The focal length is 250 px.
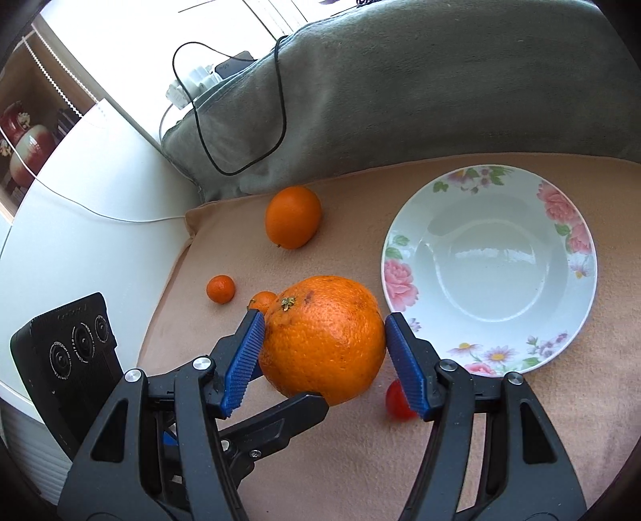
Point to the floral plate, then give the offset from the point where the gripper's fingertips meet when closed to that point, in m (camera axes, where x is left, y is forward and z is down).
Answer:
(491, 277), offset (-0.132, 0.032, -0.018)

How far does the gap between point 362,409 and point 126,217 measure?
1.626 ft

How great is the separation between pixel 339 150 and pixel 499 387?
259 mm

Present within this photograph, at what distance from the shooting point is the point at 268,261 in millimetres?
317

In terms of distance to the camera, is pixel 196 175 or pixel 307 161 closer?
pixel 307 161

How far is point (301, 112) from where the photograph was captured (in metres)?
0.238

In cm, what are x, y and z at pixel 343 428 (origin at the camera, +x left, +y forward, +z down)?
(-1.7, 15.8, 13.7)

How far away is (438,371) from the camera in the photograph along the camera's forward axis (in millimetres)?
71

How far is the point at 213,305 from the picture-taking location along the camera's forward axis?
33.0 cm

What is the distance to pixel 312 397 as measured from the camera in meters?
0.092

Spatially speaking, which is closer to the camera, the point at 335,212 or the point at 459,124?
the point at 459,124

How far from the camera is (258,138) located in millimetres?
289

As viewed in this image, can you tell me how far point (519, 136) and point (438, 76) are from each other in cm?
10.6

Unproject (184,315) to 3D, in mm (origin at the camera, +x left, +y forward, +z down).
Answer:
(229, 358, 104)

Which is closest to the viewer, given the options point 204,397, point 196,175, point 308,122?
point 204,397

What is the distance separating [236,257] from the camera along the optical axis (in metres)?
0.361

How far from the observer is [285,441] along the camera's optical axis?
0.080 m

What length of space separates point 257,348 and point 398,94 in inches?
8.80
